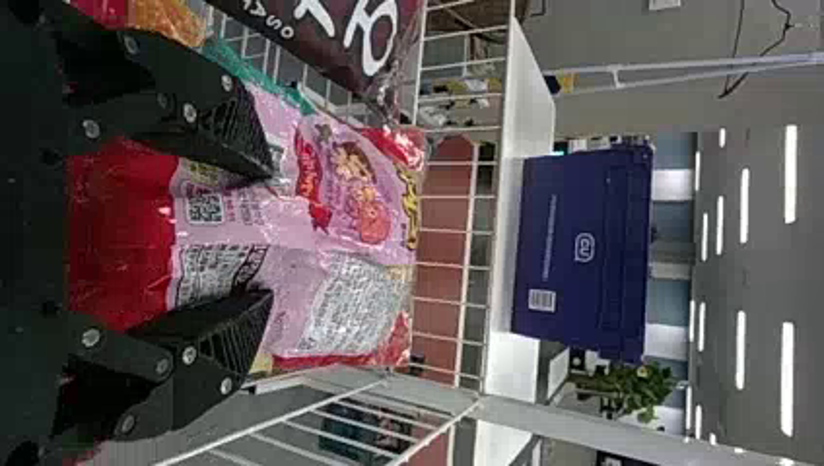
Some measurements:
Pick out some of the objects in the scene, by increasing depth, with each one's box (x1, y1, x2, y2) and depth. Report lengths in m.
dark blue box: [511, 146, 653, 363], 1.075 m
green potted plant: [569, 363, 676, 423], 7.897 m

